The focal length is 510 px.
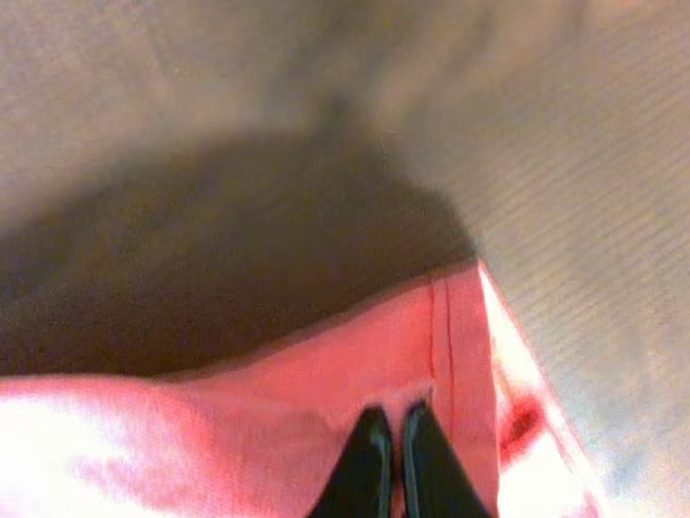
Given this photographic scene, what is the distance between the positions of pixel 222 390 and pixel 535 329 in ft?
0.414

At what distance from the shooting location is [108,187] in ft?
0.673

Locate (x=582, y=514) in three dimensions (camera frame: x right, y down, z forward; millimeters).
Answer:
(102, 109, 207)

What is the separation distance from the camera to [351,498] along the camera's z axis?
0.061m

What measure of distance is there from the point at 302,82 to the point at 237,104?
0.026 meters

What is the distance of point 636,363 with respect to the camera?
0.650 ft

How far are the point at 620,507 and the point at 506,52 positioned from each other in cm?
19.5

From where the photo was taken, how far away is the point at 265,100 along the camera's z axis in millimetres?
197

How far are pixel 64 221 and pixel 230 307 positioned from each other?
0.236 ft

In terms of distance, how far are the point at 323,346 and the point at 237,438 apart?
0.047m

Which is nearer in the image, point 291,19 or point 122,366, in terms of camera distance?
point 291,19

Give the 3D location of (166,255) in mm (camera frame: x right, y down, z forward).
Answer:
(-69, -1, 207)

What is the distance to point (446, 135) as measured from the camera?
7.62 inches

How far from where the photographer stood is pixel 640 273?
0.194 m

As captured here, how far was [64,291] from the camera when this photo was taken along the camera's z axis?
212 mm

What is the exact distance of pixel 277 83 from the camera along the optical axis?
0.642 feet

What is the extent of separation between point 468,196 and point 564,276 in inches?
1.98

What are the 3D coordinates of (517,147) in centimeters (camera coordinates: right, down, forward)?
(6.7, -4.3, 19.2)

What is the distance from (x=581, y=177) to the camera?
0.628 feet
